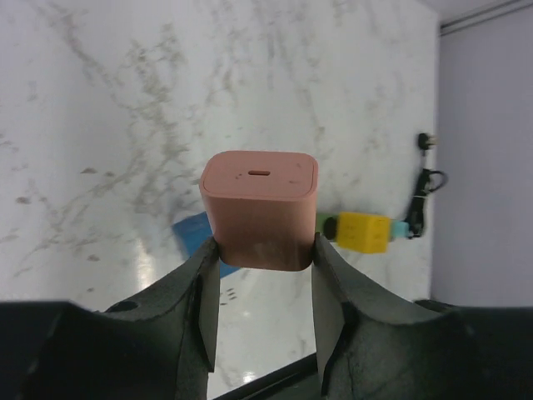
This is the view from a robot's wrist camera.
Does the plug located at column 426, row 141 appear to the left or to the right of the pink block located at column 258, row 193 in the frame? Answer: right
depth check: moving the plug to the pink block located at column 258, row 193, does it go closer to the camera or farther from it? Answer: closer
Hey, can you tell me if the pink block located at column 258, row 193 is narrower than 79 mm? True or false? Answer: true
